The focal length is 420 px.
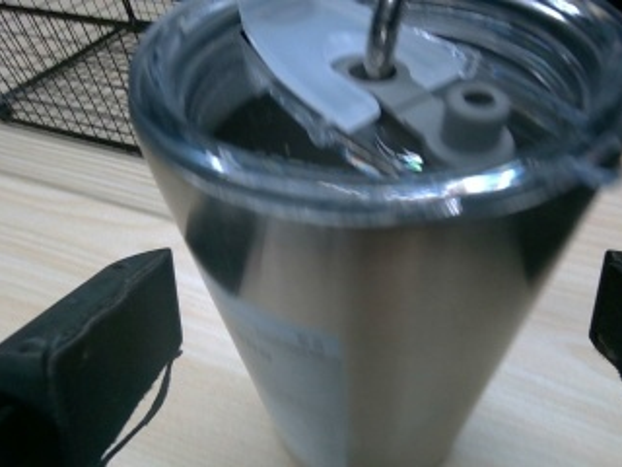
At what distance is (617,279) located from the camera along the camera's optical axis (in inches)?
2.92

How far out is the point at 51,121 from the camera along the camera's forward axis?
0.370 metres

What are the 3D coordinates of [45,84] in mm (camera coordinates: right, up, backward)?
(-248, 140, -414)

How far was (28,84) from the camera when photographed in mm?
410

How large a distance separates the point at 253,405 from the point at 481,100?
6.91 inches

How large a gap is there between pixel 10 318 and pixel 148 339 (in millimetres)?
217

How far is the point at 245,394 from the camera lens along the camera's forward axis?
0.202m

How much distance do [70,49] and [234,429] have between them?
45.4 cm

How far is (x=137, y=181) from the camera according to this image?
31.3 centimetres

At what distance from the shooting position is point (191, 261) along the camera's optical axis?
25.8 cm

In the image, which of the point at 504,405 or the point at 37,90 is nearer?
the point at 504,405

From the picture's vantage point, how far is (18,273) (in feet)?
0.867

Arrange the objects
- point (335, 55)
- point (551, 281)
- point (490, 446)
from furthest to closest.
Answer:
point (551, 281), point (490, 446), point (335, 55)

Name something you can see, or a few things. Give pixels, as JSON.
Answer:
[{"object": "tumbler", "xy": [376, 242]}]

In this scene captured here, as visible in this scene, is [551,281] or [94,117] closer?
[551,281]

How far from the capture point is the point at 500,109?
0.062 metres

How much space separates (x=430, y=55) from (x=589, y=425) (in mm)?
183

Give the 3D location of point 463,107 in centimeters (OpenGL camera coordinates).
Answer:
(2.3, 1.9, -6.2)
